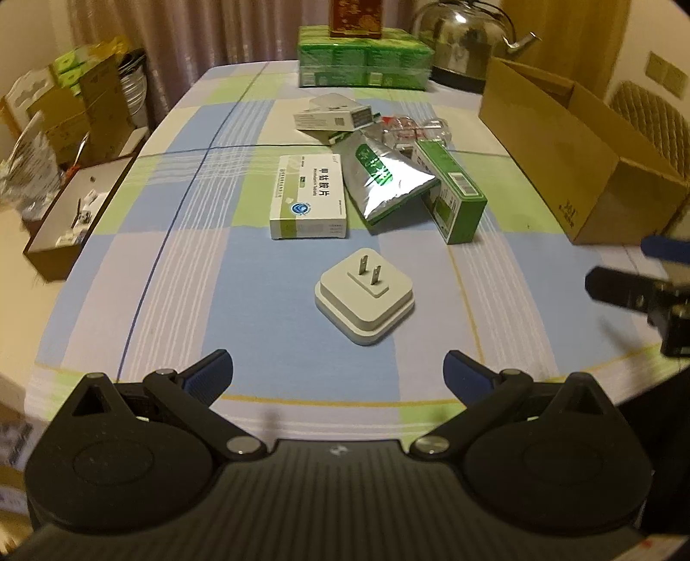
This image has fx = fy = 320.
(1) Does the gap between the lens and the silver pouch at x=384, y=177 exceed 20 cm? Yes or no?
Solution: Yes.
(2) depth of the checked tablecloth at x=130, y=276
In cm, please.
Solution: Roughly 27.0 cm.
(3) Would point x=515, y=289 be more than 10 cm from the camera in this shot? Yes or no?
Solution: Yes.
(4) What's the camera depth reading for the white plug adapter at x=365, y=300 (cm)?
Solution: 23.2 cm, roughly.
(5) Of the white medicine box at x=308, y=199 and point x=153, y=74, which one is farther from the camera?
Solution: Point x=153, y=74.
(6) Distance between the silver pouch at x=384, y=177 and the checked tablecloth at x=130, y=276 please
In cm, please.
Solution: Approximately 27.6 cm.
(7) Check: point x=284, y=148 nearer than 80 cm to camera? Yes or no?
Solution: Yes.
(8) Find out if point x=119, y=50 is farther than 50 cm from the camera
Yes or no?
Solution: Yes.
